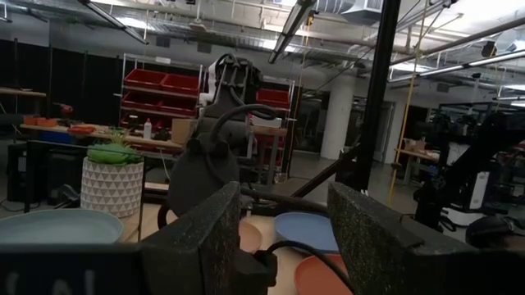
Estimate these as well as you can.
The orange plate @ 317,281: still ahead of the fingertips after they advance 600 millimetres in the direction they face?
no

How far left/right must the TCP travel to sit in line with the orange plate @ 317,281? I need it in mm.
right: 82 millimetres

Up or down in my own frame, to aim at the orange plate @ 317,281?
down

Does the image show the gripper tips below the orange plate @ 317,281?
no

